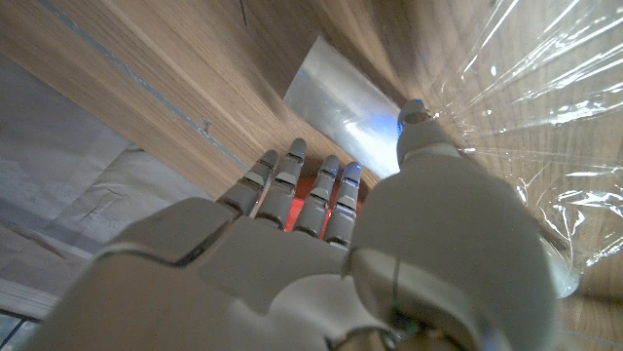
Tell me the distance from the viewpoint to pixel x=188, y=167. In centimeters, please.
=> Looks like 44 centimeters.
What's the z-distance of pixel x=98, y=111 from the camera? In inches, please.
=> Maybe 15 inches.
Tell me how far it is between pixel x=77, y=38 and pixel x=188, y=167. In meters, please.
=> I'd say 0.24 meters.
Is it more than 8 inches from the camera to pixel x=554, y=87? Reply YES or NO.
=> NO
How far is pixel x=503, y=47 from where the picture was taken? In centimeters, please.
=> Approximately 11 centimeters.
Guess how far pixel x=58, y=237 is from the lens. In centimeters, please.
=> I'd estimate 36 centimeters.
